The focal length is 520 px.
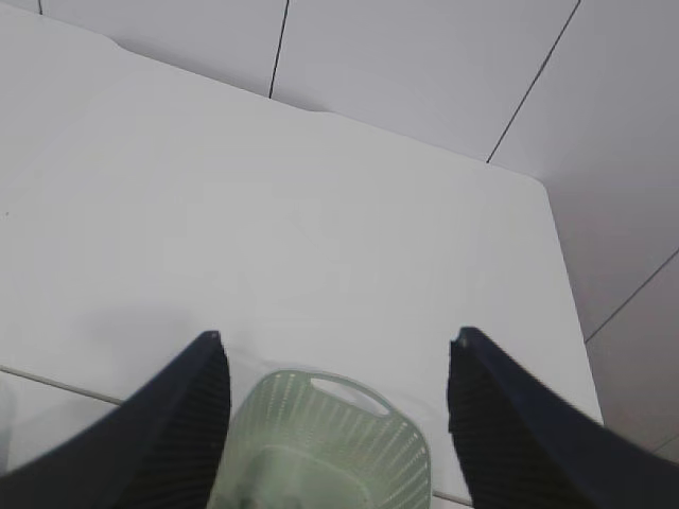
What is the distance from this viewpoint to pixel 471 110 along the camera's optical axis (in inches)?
33.77

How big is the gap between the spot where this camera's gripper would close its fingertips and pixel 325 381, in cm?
33.1

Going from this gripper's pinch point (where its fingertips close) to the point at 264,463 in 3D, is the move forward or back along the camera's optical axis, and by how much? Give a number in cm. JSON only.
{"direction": "forward", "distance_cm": 32.5}

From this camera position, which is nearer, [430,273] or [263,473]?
[263,473]

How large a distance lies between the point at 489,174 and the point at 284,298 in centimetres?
47.9

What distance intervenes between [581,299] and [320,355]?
765mm

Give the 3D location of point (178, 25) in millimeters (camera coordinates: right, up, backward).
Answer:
(-264, 337, -849)

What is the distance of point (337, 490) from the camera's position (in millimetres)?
449

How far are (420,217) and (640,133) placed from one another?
388 millimetres

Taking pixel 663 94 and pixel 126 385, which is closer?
pixel 126 385

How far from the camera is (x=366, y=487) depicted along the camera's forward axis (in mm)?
452

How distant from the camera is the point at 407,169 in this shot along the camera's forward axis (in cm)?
84.1

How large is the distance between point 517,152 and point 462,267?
0.30 meters

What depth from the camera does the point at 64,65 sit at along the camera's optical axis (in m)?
0.80

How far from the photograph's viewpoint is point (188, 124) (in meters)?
0.77

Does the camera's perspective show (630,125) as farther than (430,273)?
Yes

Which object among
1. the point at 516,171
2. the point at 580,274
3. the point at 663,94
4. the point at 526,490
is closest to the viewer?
the point at 526,490

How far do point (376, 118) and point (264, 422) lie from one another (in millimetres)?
596

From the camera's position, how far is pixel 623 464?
0.222 feet

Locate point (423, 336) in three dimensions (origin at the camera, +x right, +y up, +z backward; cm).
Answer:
(9.4, -11.8, -59.7)

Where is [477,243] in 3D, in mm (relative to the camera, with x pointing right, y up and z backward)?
(196, -14, -750)

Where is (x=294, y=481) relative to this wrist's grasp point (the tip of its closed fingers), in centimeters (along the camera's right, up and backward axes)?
(-3.9, -18.5, -32.4)

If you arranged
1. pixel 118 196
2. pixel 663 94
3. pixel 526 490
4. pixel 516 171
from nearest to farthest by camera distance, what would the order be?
pixel 526 490, pixel 118 196, pixel 663 94, pixel 516 171

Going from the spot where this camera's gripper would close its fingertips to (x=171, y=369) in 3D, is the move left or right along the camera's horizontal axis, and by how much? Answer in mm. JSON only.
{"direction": "left", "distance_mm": 30}

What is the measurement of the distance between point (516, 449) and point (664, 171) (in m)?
0.94

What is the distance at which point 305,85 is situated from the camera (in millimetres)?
878

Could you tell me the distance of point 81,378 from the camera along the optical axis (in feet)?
1.52
